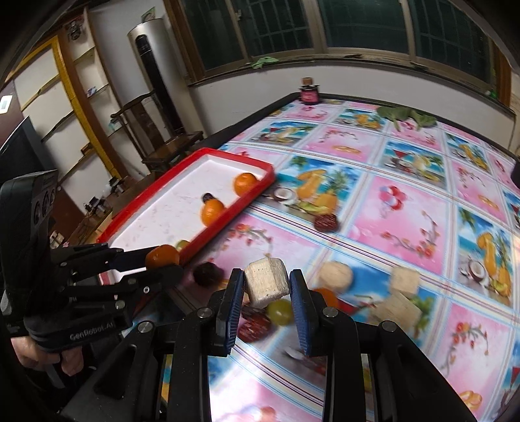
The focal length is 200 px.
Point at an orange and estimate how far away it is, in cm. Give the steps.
Position in the image: (244, 180)
Endpoints: (235, 191), (252, 174)
Size in pixels = √((252 - 235)² + (191 - 174)²) = 24 px
True size ≈ 3.4 cm
Distance from the camera = focal length × true size / size in pixels = 200 × 3.4 / 24 = 28.3 cm
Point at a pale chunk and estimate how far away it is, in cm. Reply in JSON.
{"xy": [266, 274], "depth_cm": 11.0}
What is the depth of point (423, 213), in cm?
20.0
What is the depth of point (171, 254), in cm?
16.2
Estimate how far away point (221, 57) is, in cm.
134.0
